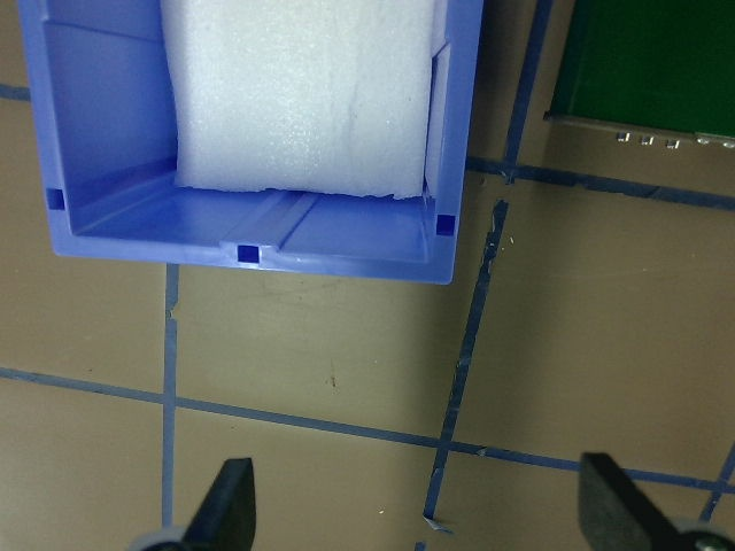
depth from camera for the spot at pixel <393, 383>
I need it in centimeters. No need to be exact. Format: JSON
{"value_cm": 44}
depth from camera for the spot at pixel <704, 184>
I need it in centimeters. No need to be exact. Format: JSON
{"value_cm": 37}
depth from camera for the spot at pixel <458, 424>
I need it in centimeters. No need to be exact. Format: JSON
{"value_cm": 45}
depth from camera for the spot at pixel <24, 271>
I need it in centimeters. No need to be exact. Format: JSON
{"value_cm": 42}
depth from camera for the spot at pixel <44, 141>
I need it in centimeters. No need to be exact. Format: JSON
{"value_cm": 25}
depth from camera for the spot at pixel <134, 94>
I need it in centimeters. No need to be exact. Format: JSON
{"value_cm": 31}
